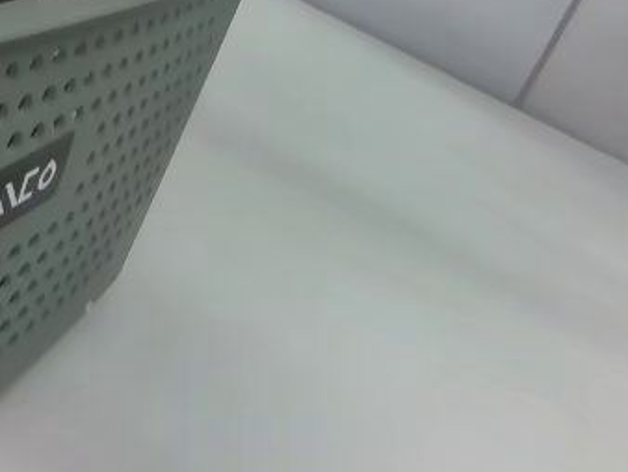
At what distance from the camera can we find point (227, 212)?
21.43 inches

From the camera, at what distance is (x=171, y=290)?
463 millimetres

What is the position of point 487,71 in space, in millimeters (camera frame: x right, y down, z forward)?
(130, -125, 881)

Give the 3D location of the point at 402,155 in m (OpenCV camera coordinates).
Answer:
(0.054, -0.050, 0.706)

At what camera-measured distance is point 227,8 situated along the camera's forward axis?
0.37 meters

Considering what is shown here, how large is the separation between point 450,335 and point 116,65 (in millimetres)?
278

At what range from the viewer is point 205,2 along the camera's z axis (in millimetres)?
343

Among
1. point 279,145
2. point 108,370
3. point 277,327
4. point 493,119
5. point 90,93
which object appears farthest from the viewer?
point 493,119

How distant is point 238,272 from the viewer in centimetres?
50.0

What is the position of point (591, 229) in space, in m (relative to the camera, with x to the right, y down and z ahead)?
(0.172, -0.004, 0.735)

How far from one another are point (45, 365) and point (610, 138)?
1.923 feet

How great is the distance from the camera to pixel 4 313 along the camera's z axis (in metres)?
0.31

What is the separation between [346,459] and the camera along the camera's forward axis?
41.8 centimetres

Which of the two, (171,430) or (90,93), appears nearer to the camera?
(90,93)

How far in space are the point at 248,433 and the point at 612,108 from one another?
1.775 ft

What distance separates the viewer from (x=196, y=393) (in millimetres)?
411

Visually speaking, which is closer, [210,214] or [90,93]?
[90,93]

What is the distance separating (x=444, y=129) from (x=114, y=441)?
1.510 feet

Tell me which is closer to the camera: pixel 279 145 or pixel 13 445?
pixel 13 445

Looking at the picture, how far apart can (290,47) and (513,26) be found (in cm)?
17.7

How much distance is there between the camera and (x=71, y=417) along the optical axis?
1.216 ft

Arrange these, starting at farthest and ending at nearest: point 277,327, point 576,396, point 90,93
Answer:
1. point 576,396
2. point 277,327
3. point 90,93

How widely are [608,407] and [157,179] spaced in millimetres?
252
